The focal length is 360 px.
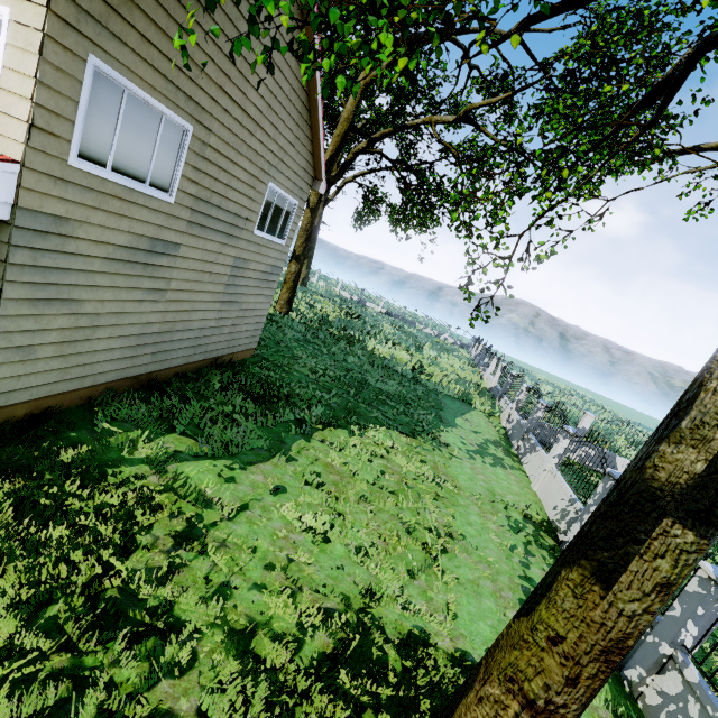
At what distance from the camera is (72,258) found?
18.1ft

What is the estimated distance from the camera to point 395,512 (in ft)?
24.8

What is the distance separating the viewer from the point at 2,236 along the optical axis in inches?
184

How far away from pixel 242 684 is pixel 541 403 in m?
13.9

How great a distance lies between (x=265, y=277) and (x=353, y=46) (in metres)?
8.07

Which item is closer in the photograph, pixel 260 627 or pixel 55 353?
pixel 260 627

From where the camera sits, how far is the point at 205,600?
4.34 m

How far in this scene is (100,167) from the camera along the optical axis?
5348 millimetres

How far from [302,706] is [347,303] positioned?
127 ft

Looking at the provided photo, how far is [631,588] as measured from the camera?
258 cm

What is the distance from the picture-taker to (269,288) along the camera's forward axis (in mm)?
12031

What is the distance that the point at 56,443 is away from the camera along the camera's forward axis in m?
5.71

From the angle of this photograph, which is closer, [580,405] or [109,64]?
[109,64]

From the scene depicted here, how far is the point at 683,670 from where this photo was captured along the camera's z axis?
521 cm

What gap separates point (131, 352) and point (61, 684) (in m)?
5.64

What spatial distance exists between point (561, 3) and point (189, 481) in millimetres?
8325

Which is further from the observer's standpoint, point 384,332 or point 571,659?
point 384,332

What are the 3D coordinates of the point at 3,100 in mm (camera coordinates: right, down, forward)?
(-4316, -3143, 4363)

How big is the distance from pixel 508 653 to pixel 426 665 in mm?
2184

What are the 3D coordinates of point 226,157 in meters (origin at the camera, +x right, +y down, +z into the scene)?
(-2.82, -4.27, 7.61)

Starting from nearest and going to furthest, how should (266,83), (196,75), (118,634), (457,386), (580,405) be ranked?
(118,634) < (196,75) < (266,83) < (457,386) < (580,405)

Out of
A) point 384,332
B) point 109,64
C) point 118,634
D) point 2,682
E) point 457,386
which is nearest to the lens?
point 2,682

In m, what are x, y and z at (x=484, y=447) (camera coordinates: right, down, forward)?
(4.81, 3.39, 13.80)
